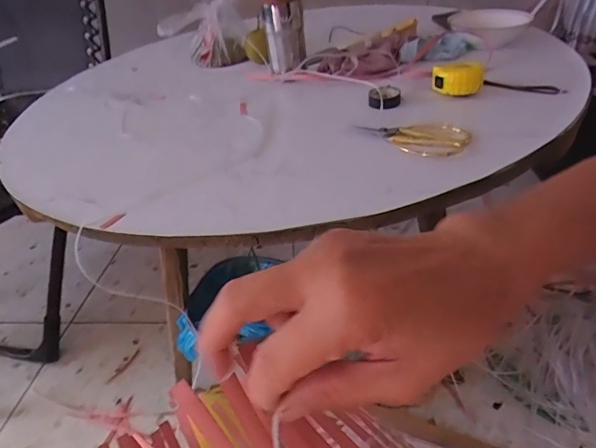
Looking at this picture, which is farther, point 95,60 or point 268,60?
point 95,60

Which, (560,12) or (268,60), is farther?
(560,12)

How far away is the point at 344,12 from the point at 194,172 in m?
0.882

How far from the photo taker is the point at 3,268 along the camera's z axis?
4.854ft

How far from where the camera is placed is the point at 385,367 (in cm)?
18.8

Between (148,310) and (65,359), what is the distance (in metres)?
0.236

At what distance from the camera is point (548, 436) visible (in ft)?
2.715

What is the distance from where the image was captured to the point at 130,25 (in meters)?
1.840

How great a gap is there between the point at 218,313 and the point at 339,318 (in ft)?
0.184

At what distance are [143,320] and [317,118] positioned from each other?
2.694 ft

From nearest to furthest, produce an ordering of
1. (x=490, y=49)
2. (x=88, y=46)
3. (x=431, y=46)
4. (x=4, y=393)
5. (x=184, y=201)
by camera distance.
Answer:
(x=184, y=201)
(x=490, y=49)
(x=431, y=46)
(x=4, y=393)
(x=88, y=46)

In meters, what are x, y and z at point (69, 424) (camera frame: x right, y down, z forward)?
(-0.517, 0.453, 0.979)

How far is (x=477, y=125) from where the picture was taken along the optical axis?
0.677 m

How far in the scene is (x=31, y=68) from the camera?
57.29 inches

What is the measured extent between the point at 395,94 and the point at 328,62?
0.696ft

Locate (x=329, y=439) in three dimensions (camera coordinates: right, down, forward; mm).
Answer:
(17, 116, 232)

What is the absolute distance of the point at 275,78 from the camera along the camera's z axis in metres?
0.837

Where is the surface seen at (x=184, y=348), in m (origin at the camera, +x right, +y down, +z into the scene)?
(-0.219, 0.240, 0.833)

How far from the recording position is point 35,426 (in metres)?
0.979

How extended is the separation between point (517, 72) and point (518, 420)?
2.163 feet

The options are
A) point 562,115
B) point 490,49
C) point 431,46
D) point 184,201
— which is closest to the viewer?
point 184,201

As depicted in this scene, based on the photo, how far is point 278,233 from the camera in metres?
0.466

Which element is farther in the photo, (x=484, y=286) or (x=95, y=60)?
(x=95, y=60)
